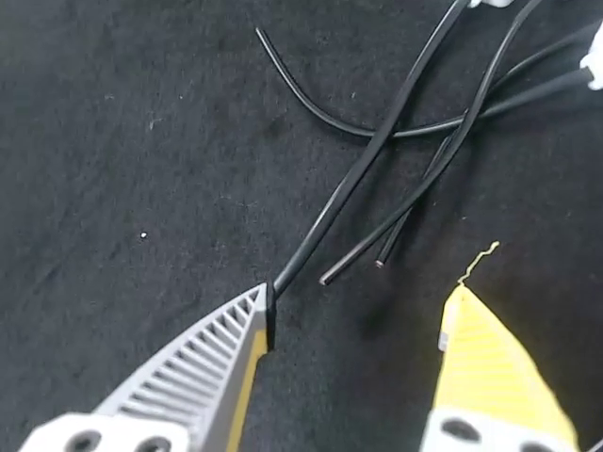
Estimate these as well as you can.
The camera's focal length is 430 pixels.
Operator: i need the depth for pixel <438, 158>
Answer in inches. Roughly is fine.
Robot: 6
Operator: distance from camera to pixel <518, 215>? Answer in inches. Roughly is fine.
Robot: 6
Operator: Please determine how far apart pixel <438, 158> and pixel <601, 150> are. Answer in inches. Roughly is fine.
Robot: 2
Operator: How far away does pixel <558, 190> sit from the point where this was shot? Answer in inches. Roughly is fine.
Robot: 6
